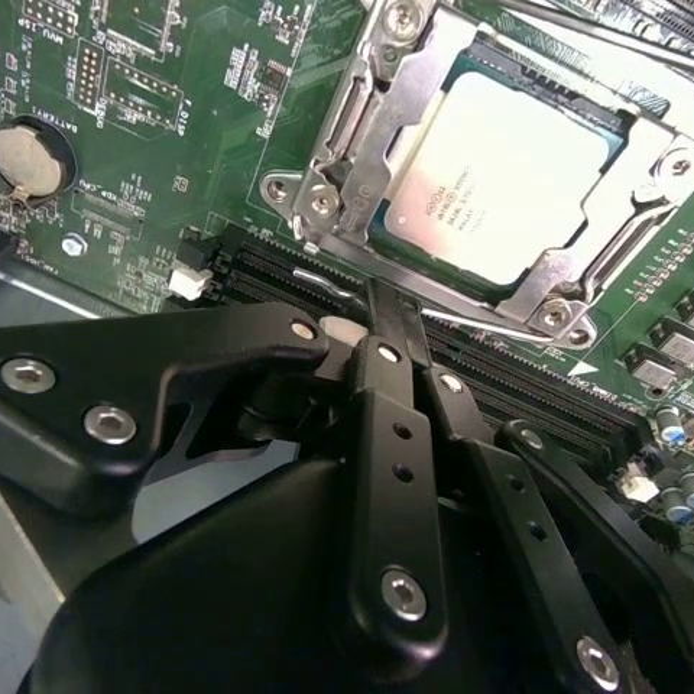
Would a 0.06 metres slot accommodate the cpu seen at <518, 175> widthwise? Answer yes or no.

yes

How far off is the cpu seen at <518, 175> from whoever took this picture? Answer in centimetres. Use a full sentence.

Along the camera's viewing axis, the cpu seen at <518, 175> is 13.4 centimetres out.

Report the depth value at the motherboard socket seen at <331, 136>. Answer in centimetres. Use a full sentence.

The motherboard socket seen at <331, 136> sits 13.8 centimetres from the camera.

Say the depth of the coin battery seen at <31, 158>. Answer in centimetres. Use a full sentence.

The coin battery seen at <31, 158> has a depth from the camera of 15.6 centimetres.

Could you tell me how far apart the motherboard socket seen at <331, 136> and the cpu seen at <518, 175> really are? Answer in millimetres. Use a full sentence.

distance from the motherboard socket seen at <331, 136> to the cpu seen at <518, 175> is roughly 45 millimetres

